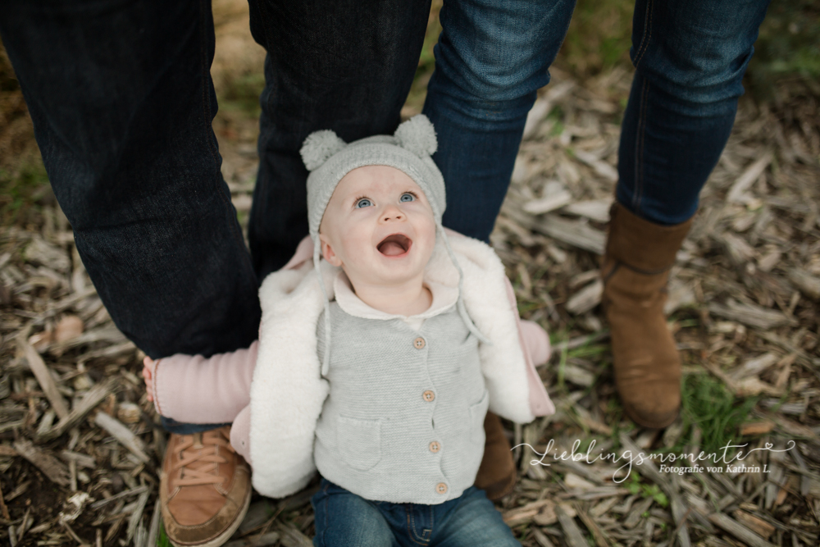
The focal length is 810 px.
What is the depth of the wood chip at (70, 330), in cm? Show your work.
Endpoints: (54, 329), (83, 329)
Actual size ≈ 3.6 cm
Size in the image = 83 - 54 = 29 px
Distance = focal length · actual size / size in the image = 810 · 3.6 / 29 = 100.6 cm
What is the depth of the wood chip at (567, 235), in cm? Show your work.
Endpoints: (535, 219), (605, 242)
Actual size ≈ 10.5 cm
Size in the image = √((605 - 535)² + (242 - 219)²) = 74 px
Distance = focal length · actual size / size in the image = 810 · 10.5 / 74 = 114.9 cm
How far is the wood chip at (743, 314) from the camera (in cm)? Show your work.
Endpoints: (709, 304), (787, 323)
Actual size ≈ 10.6 cm
Size in the image = √((787 - 709)² + (323 - 304)²) = 80 px
Distance = focal length · actual size / size in the image = 810 · 10.6 / 80 = 107.3 cm
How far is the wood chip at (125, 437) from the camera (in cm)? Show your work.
Endpoints: (96, 414), (150, 458)
Actual size ≈ 7.8 cm
Size in the image = √((150 - 96)² + (458 - 414)²) = 70 px
Distance = focal length · actual size / size in the image = 810 · 7.8 / 70 = 90.3 cm
